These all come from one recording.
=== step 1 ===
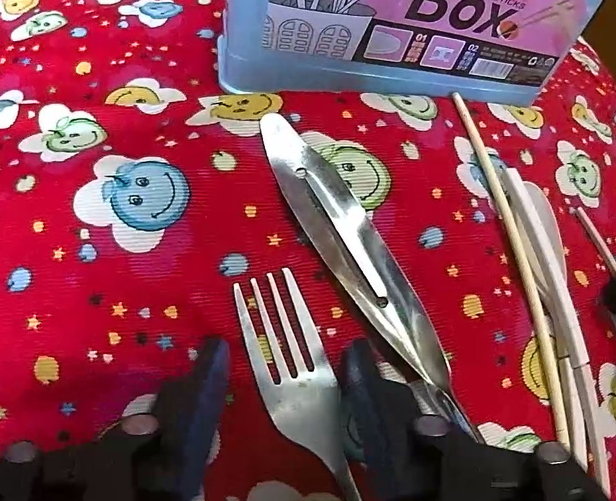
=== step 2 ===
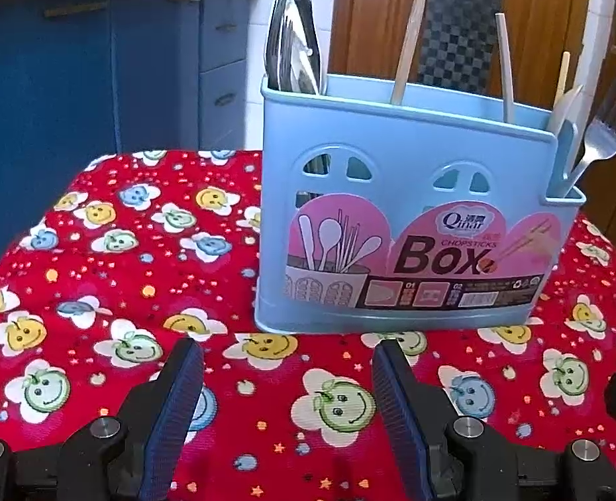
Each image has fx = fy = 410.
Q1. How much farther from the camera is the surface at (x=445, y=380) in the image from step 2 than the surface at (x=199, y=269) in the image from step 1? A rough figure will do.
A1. 3 inches

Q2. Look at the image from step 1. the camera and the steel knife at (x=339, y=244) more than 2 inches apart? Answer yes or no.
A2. yes

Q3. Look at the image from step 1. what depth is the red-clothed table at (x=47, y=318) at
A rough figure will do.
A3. approximately 4 inches

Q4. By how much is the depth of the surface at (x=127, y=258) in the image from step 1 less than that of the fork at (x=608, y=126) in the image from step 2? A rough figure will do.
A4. 3 inches

